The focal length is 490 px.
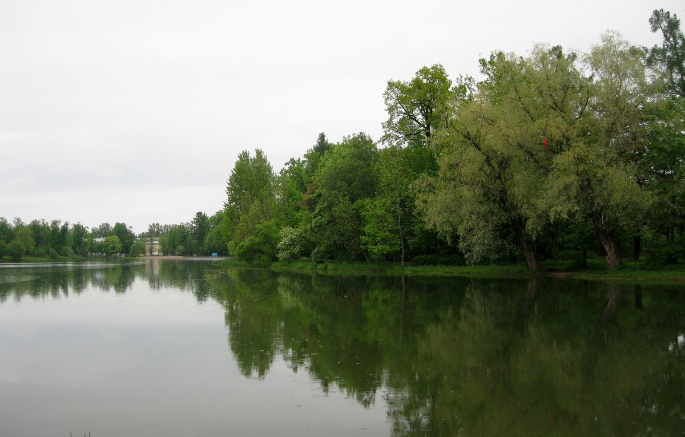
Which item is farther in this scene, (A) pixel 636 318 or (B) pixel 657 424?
(A) pixel 636 318

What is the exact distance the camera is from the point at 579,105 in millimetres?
30625

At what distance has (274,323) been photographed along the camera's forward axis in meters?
16.4

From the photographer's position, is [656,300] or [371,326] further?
[656,300]

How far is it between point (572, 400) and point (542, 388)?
0.73 m

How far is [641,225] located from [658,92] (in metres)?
8.07

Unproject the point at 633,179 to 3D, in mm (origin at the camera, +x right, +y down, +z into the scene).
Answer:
(16974, -2244, 28484)

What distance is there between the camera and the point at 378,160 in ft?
165

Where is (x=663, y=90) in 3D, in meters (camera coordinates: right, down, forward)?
(19.94, -7.96, 30.38)

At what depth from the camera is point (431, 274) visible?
4022 centimetres

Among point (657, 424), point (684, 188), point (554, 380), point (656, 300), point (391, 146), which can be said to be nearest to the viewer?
point (657, 424)

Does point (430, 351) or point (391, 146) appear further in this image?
point (391, 146)

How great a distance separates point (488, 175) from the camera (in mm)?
32656

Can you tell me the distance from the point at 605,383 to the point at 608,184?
21.7 m

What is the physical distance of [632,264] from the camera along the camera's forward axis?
30.6 m

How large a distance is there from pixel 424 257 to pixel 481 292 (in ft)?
60.5

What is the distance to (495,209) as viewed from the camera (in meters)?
33.4

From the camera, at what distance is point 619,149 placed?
30328 millimetres

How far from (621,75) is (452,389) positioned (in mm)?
27564

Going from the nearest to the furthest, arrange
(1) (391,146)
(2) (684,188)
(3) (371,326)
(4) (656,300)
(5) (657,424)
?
1. (5) (657,424)
2. (3) (371,326)
3. (4) (656,300)
4. (2) (684,188)
5. (1) (391,146)

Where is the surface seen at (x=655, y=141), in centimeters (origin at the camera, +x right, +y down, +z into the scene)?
(1957, -481, 3062)

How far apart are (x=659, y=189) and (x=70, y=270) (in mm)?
62196

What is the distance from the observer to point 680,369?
32.8ft
